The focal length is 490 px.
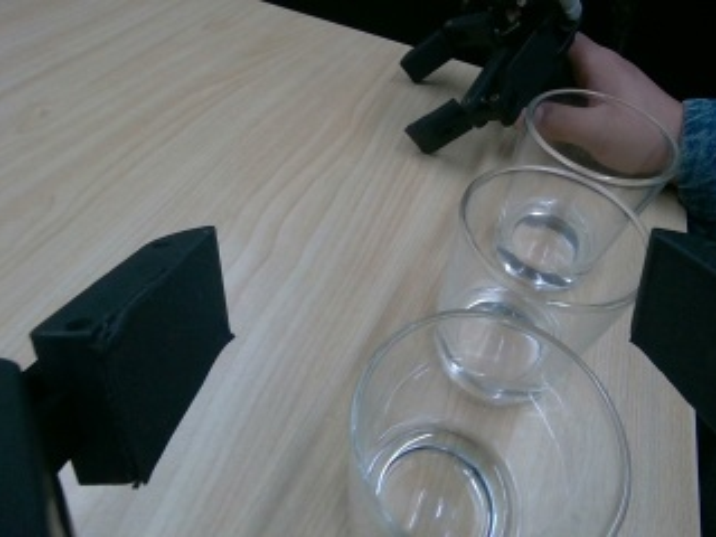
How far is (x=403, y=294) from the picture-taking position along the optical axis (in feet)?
0.845

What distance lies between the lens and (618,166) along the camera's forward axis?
265 mm

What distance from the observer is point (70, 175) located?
0.974ft

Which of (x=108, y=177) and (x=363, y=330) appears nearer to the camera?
(x=363, y=330)

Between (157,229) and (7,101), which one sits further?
(7,101)

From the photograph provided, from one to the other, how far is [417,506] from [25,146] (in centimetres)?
30.4

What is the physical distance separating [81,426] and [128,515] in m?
0.141

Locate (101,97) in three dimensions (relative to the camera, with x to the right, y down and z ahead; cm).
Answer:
(-17.5, -11.8, 34.9)

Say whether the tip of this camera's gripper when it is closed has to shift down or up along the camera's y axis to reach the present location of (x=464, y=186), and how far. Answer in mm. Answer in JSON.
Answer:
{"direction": "up", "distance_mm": 50}

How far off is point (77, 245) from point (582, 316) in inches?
9.70

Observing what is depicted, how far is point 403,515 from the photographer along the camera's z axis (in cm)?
18.7

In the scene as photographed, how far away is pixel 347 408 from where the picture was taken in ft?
0.703

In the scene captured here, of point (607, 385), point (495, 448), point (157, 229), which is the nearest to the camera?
point (495, 448)

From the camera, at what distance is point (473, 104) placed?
0.298 metres

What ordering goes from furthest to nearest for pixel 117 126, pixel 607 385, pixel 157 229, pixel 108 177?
pixel 117 126, pixel 108 177, pixel 157 229, pixel 607 385

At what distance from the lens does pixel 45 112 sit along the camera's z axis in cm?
33.3

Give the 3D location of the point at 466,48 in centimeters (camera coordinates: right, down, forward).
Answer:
(8.2, -16.6, 35.9)

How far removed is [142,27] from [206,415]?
13.82 inches

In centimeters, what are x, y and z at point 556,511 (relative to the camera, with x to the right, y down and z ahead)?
(8.0, 9.8, 18.9)

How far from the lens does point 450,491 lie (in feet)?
0.635

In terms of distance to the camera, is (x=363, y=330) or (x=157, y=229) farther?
(x=157, y=229)

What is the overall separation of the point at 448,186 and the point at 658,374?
165 mm

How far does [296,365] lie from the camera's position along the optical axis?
0.226 metres

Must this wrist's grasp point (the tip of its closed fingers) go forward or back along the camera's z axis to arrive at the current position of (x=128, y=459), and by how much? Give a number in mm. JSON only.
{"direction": "back", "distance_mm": 37}

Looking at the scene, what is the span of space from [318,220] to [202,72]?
0.178 metres

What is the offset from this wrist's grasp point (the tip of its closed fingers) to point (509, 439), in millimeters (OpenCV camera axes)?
(51, 79, 98)

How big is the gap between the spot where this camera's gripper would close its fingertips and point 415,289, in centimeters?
15.5
